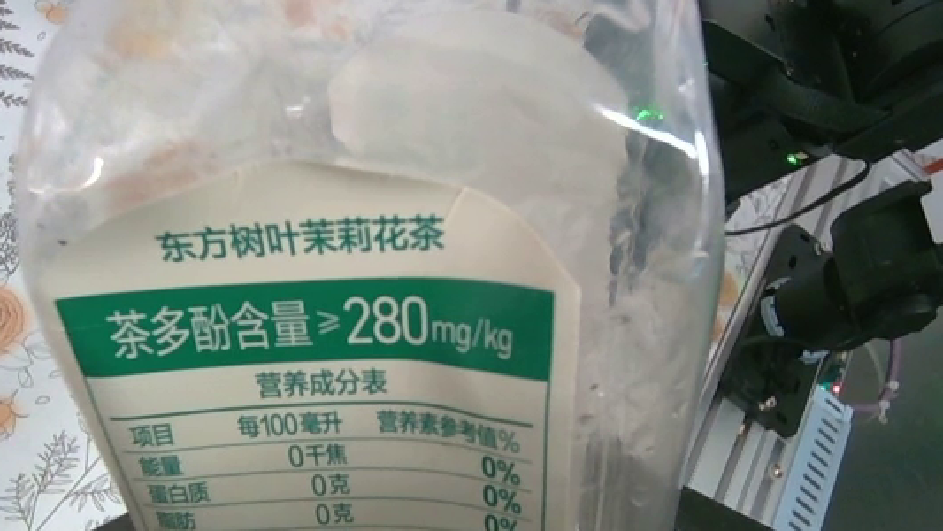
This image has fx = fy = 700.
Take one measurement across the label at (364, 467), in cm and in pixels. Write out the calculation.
Physical size: about 5.1 cm
Endpoints: (112, 467), (568, 467)
Size in pixels = 568 - 112 = 456 px
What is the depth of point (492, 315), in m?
0.068
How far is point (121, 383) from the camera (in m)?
0.072
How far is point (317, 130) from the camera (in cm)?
6.5
